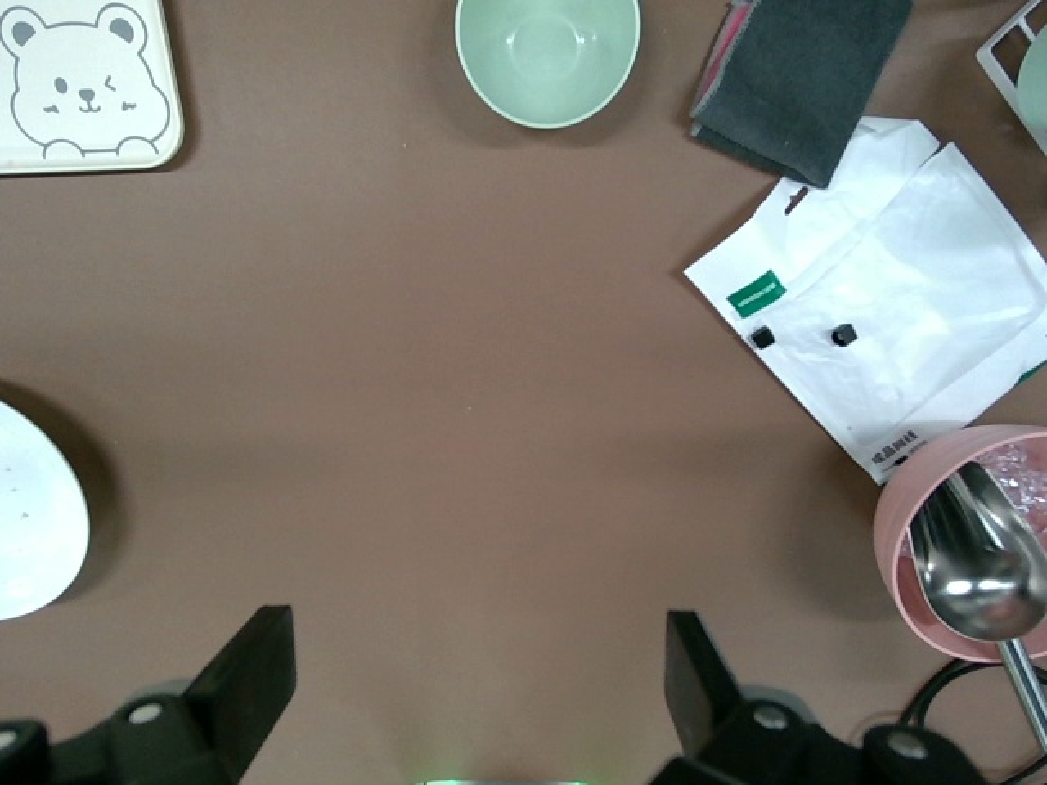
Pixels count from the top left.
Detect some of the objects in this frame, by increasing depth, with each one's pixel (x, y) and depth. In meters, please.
dark gray cloth: [786, 90], 0.449 m
green bowl: [540, 64], 0.453 m
white bear tray: [87, 85], 0.463 m
pink bowl: [902, 497], 0.489 m
metal spoon: [982, 569], 0.500 m
white plastic bag: [900, 300], 0.504 m
small black cube: [844, 334], 0.508 m
small black cube: [763, 337], 0.510 m
white plate: [44, 530], 0.558 m

